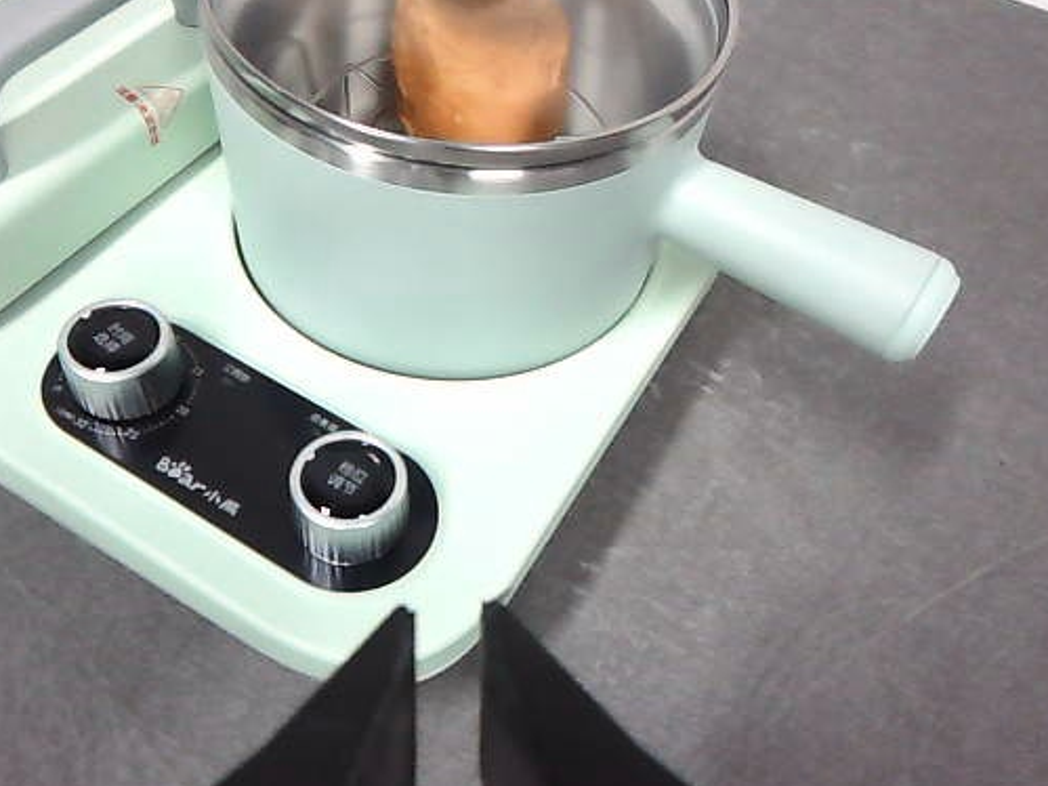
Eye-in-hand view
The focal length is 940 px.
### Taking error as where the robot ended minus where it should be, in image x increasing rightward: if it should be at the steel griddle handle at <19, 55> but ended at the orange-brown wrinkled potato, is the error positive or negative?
positive

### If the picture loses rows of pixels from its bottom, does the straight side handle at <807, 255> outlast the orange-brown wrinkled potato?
no

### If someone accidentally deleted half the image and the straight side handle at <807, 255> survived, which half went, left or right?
left

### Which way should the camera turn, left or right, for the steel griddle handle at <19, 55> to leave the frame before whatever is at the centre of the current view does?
right

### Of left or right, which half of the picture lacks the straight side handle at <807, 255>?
left

